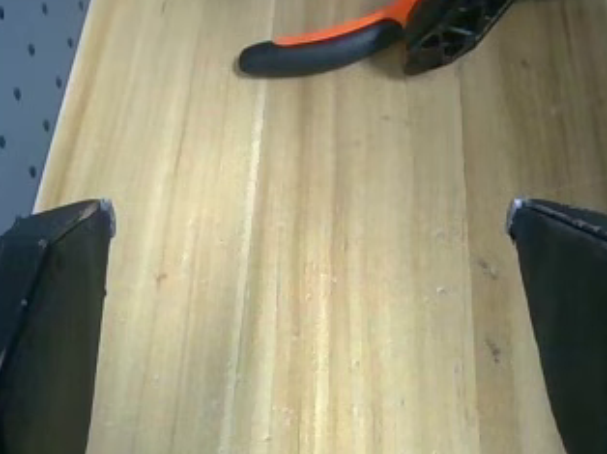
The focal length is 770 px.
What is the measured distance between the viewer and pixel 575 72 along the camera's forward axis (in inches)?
11.35

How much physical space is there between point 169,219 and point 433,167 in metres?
0.104

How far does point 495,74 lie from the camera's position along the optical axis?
296 millimetres

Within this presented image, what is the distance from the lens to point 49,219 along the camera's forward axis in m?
0.091

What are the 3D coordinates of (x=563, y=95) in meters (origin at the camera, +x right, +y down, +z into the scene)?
(0.096, -0.049, 0.286)

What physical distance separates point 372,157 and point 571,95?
0.076m

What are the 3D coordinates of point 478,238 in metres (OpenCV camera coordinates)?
(0.060, 0.004, 0.268)

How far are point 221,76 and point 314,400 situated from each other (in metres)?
0.148

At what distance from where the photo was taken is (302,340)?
0.872 ft

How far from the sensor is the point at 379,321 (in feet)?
0.863

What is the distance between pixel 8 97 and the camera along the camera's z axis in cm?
30.4

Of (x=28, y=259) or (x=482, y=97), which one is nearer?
(x=28, y=259)

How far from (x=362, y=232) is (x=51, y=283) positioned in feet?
0.683

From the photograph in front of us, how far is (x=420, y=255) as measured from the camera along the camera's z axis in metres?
0.270

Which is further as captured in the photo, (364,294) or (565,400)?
(364,294)

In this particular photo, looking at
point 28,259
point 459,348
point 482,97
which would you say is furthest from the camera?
point 482,97

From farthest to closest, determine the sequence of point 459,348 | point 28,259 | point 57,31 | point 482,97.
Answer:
point 57,31, point 482,97, point 459,348, point 28,259

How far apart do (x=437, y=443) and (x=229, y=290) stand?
0.089m

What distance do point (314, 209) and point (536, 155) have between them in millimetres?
82

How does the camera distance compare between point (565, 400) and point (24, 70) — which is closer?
point (565, 400)

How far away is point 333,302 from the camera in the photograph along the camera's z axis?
10.62 inches

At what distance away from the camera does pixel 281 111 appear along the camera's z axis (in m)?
0.313

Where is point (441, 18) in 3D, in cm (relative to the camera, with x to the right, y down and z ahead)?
(4.8, -7.2, 26.2)
